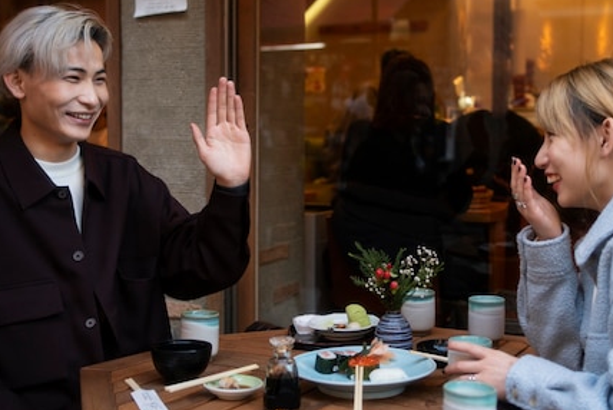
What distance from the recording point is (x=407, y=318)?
8.00 feet

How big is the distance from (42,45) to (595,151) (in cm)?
134

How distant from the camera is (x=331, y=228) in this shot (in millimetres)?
4435

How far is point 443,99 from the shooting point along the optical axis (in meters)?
7.88

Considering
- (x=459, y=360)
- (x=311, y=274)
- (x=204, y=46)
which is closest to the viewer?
(x=459, y=360)

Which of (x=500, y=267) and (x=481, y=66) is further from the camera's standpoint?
(x=481, y=66)

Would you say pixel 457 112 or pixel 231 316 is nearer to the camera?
pixel 231 316

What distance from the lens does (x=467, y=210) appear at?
4.95 metres

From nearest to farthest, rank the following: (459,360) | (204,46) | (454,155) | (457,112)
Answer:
1. (459,360)
2. (204,46)
3. (454,155)
4. (457,112)

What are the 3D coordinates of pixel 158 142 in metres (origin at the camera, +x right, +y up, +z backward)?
(-0.59, 0.25, -3.62)

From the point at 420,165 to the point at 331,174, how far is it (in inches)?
20.7

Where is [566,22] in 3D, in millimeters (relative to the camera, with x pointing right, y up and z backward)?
(2215, 1556, -7523)

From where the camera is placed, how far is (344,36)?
26.6ft

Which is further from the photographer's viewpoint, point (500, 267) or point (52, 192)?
point (500, 267)

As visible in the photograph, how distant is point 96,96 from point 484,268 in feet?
9.53

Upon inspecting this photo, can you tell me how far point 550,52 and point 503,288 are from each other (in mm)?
3488

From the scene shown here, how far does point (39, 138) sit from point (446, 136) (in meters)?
3.93

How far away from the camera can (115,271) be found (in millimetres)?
2295

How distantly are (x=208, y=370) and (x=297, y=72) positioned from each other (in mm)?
2321

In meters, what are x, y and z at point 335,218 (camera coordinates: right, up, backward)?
(0.15, -0.07, -4.47)

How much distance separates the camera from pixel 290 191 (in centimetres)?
412

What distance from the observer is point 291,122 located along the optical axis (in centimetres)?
413

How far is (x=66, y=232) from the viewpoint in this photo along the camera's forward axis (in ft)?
7.24
